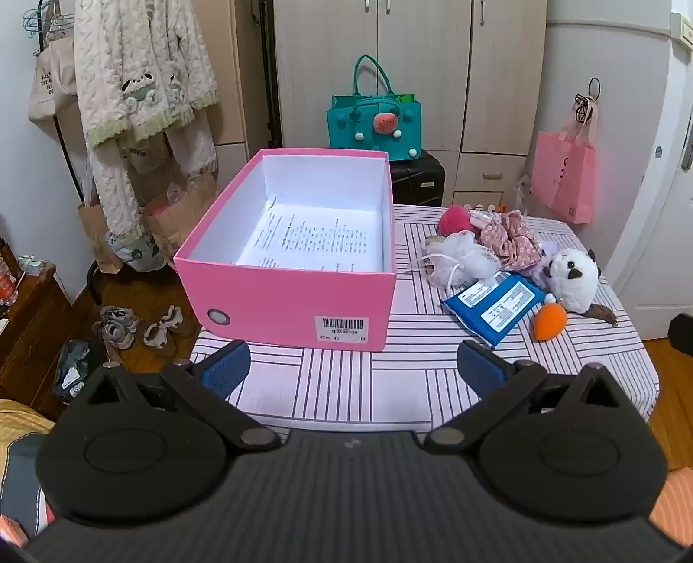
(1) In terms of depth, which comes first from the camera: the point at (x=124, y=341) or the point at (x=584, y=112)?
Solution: the point at (x=584, y=112)
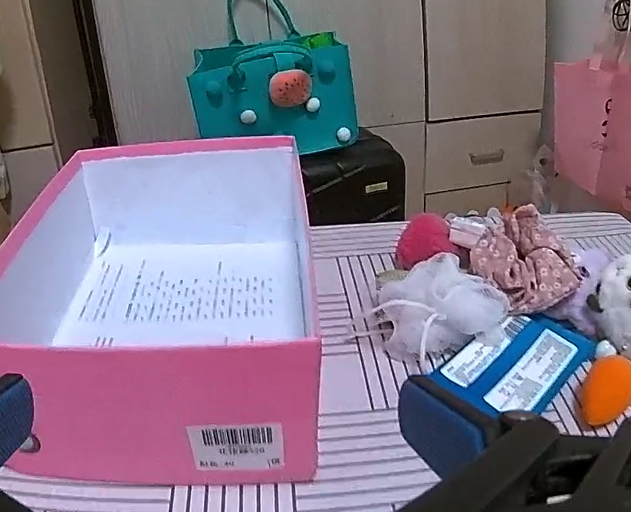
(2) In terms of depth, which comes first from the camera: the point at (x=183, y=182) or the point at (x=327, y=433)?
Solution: the point at (x=327, y=433)
